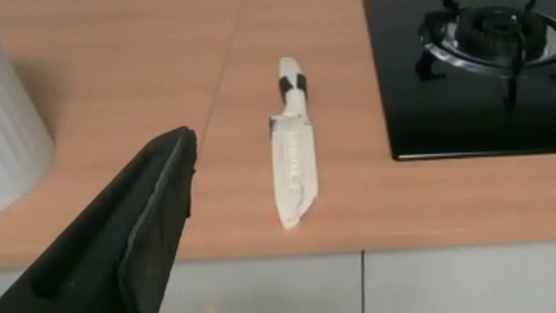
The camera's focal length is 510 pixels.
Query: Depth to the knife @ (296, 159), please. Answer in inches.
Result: 18.2
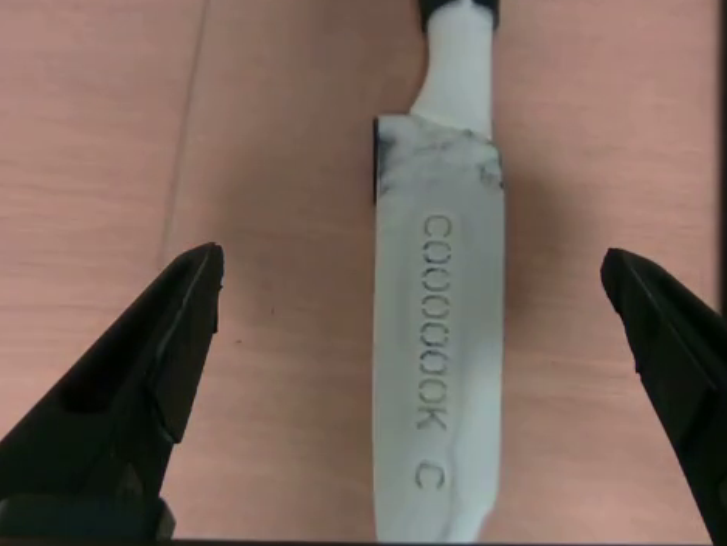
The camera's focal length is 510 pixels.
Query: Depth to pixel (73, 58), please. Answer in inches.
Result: 8.2
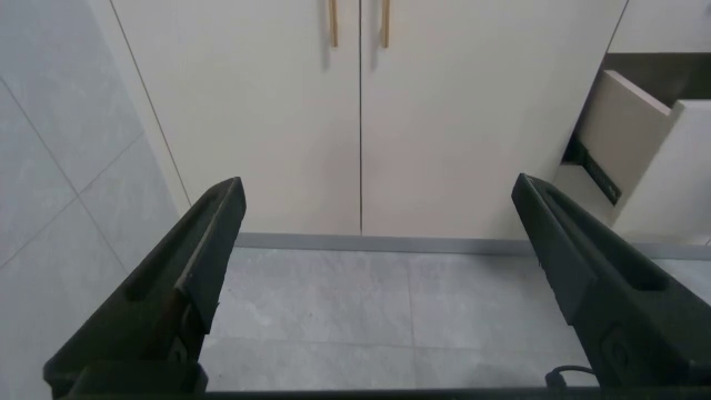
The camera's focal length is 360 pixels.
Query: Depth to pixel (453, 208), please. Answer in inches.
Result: 32.9
